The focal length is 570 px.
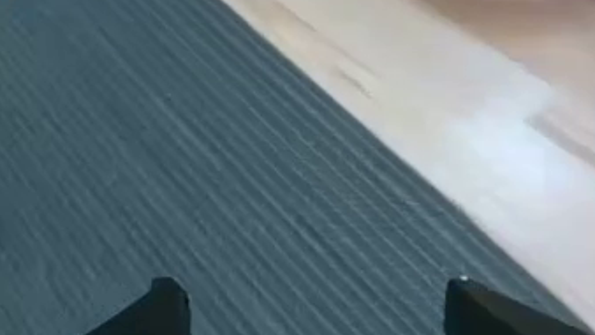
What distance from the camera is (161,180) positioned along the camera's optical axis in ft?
1.07

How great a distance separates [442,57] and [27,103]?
0.26m

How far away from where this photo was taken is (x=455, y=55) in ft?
0.97

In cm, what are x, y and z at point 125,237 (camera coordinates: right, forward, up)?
(-10.0, 32.4, -4.0)

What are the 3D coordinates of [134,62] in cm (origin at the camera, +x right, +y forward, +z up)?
(-10.1, 35.3, 6.5)

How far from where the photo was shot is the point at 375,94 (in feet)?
0.99

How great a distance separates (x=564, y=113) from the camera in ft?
0.89

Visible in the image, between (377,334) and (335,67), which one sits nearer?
(377,334)

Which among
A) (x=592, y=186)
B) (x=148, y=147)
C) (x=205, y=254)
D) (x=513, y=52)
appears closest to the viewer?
(x=592, y=186)

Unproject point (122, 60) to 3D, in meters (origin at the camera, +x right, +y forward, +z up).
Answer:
(-0.110, 0.357, 0.066)

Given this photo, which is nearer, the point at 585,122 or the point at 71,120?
the point at 585,122

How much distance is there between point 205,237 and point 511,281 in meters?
0.16

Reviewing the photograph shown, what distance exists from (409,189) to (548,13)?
0.353 feet

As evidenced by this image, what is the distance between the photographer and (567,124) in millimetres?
271

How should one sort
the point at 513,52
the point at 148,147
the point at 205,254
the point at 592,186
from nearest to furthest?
1. the point at 592,186
2. the point at 513,52
3. the point at 205,254
4. the point at 148,147

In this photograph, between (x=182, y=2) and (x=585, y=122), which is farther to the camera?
(x=182, y=2)

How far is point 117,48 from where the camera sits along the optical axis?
361 millimetres

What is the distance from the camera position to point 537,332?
3.23 inches

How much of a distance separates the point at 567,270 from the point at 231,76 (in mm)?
199

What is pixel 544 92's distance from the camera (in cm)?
27.8

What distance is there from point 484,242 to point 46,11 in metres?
0.32

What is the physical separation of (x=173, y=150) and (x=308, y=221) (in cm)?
9.3

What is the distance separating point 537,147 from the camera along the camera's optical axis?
10.71 inches
